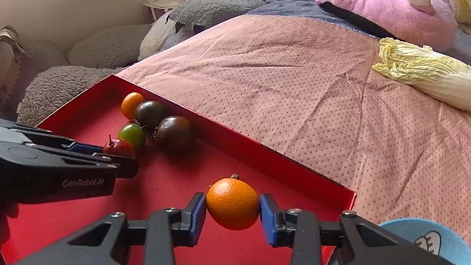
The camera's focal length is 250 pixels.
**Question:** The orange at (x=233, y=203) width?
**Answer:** Somewhere near 3.1 cm.

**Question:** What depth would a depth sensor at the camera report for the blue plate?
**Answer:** The camera is 16.1 cm from the blue plate.

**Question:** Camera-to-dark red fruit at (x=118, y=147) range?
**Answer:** Roughly 20.6 cm from the viewpoint.

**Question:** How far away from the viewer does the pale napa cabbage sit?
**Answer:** About 27.6 cm.

